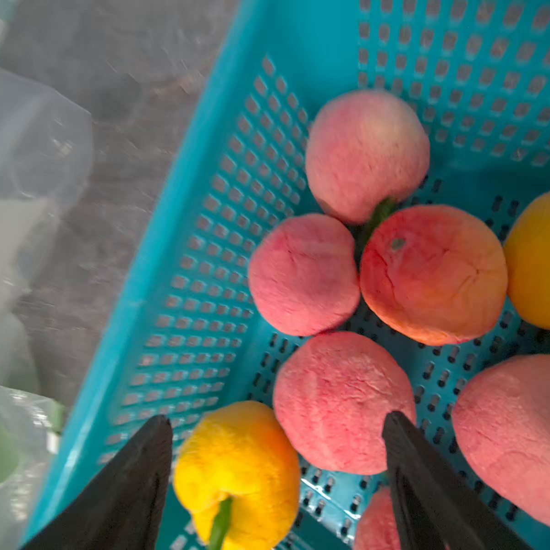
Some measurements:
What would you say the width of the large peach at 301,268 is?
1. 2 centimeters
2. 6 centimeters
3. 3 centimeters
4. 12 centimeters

2.

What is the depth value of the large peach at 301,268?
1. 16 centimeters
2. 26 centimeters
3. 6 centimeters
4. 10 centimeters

1.

